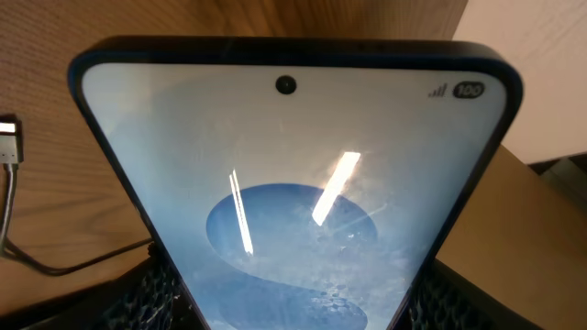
<question>Estimate the sideways and vertical offset of the phone at <298, 149> from the gripper's line of sight. Don't use digits.</question>
<answer>Two millimetres to the right / forty-nine millimetres up</answer>
